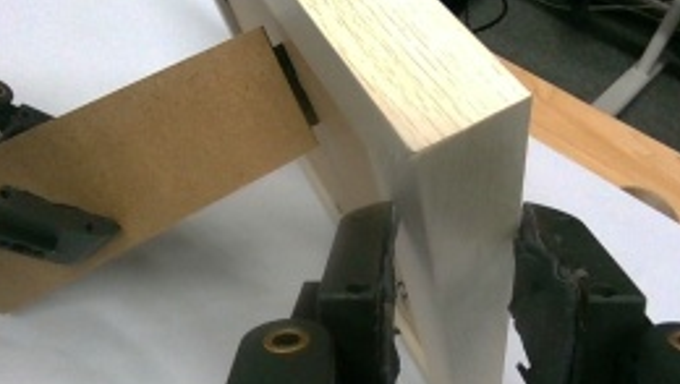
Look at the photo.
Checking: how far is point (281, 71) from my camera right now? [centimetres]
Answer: 20.3 cm.
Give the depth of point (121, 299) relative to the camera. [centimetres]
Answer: 27.0 cm.
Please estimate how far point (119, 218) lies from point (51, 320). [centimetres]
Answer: 8.1 cm.
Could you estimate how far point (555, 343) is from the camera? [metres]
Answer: 0.080 m.
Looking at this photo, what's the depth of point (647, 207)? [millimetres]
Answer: 340 mm.
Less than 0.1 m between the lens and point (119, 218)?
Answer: No.
